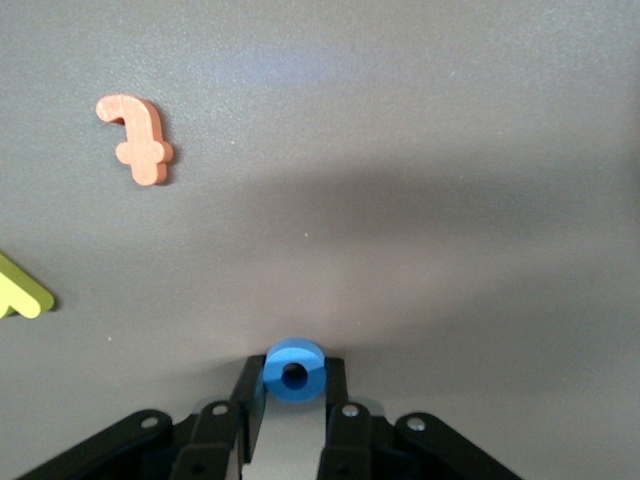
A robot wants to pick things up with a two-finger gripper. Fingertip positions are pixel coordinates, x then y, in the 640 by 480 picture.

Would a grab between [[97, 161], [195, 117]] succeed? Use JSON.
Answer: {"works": true}

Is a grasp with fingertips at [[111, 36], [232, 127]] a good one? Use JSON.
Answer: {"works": false, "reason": "misses"}

